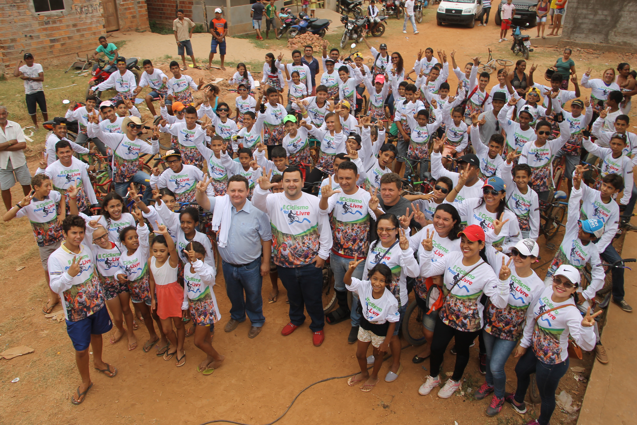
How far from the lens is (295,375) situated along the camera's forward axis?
5051mm

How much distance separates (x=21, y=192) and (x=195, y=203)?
17.9ft

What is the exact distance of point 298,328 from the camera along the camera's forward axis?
19.0 ft

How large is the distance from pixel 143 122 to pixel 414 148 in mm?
6858

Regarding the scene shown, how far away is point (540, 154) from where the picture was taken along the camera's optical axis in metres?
6.60

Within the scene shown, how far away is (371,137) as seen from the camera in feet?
23.4

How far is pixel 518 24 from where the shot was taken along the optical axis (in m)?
21.8

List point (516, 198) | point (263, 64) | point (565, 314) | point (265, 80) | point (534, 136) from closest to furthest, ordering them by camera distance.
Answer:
point (565, 314) < point (516, 198) < point (534, 136) < point (265, 80) < point (263, 64)

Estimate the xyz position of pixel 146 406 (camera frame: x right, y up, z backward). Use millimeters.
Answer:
(-1889, -2127, -4707)

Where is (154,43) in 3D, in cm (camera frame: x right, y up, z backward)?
(-674, 693, -1766)

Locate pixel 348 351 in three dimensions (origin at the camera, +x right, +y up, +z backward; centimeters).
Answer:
(38, -174, -539)

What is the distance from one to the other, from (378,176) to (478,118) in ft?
9.71

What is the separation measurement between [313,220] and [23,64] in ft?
37.2

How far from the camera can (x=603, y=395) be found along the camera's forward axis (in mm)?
4562

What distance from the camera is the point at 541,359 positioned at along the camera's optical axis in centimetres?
397

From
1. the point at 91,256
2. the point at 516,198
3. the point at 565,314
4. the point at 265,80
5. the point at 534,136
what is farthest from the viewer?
the point at 265,80

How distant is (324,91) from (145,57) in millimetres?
10510

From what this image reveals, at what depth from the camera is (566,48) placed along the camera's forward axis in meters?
10.4

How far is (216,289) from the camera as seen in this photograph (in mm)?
6719

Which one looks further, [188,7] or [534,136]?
[188,7]

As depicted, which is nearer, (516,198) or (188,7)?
(516,198)

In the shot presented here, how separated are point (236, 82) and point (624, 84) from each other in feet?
28.5
